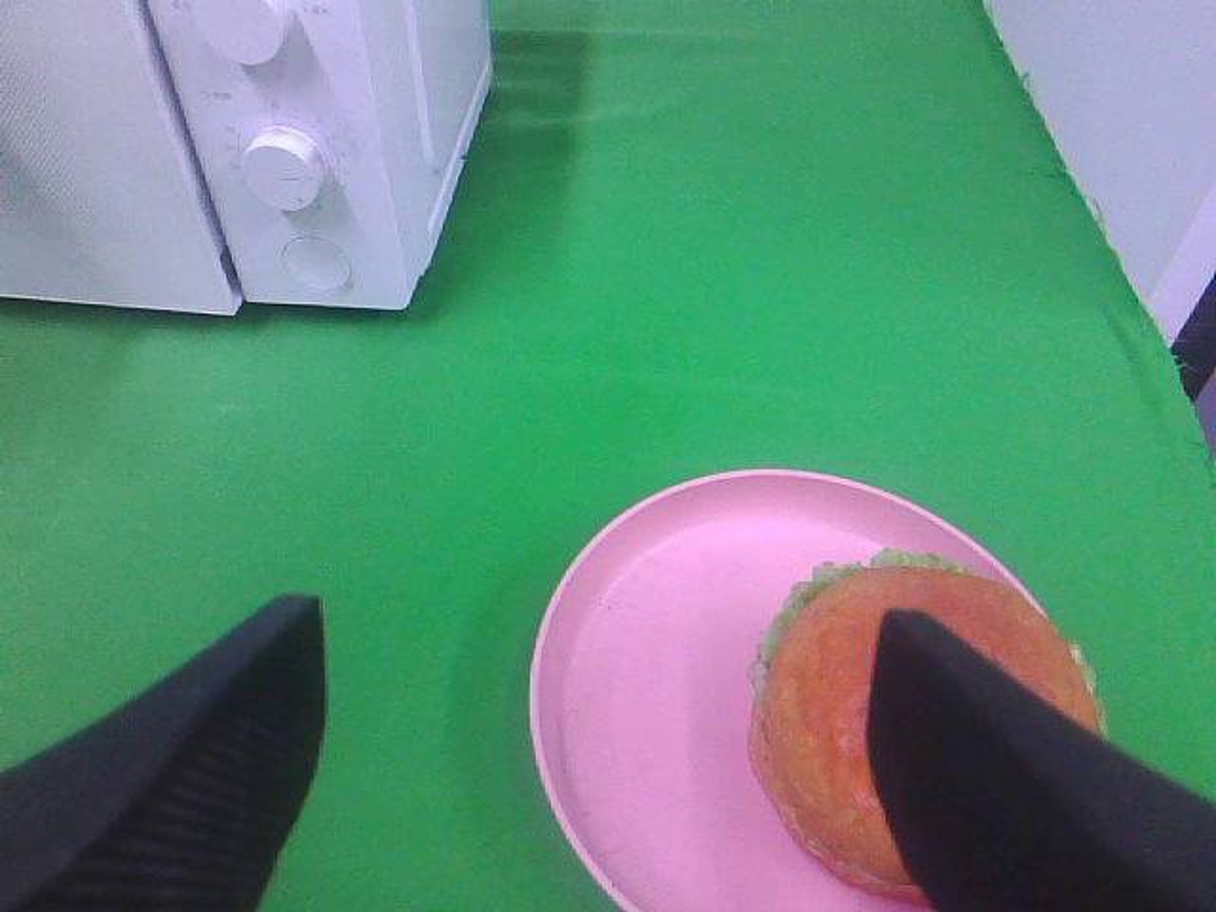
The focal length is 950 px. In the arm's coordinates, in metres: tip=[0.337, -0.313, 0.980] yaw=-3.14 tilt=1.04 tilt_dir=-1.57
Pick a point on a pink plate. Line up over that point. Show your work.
Pink plate: pixel (646, 703)
Spot straight below the gripper: below the image
Error right in the image ≈ 0.024 m
Error up in the image ≈ 0.091 m
Image right, in the arm's axes = (cos(yaw), sin(yaw)) = (cos(-3.14), sin(-3.14)) = (-1.000, -0.002)
Image up, in the arm's axes = (-sin(yaw), cos(yaw)) = (0.002, -1.000)
Move = error right × image right + error up × image up = 0.024 × (-1.000, -0.002) + 0.091 × (0.002, -1.000) = (-0.024, -0.091) m
Target = tip + move = (0.337, -0.313) + (-0.024, -0.091) = (0.313, -0.404) m
Length of the move = √((-0.024)² + (-0.091)²) = 0.094 m
Already lined up (within 0.02 m)? 0.094 ≥ 0.02, so no
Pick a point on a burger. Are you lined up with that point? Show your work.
Burger: pixel (819, 694)
Spot straight below the gripper: below the image
Error right in the image ≈ 0.069 m
Error up in the image ≈ 0.062 m
Image right, in the arm's axes = (cos(yaw), sin(yaw)) = (cos(-3.14), sin(-3.14)) = (-1.000, -0.002)
Image up, in the arm's axes = (-sin(yaw), cos(yaw)) = (0.002, -1.000)
Move = error right × image right + error up × image up = 0.069 × (-1.000, -0.002) + 0.062 × (0.002, -1.000) = (-0.069, -0.062) m
Target = tip + move = (0.337, -0.313) + (-0.069, -0.062) = (0.268, -0.375) m
Length of the move = √((-0.069)² + (-0.062)²) = 0.093 m
Lined up (within 0.02 m)? 0.093 ≥ 0.02, so no
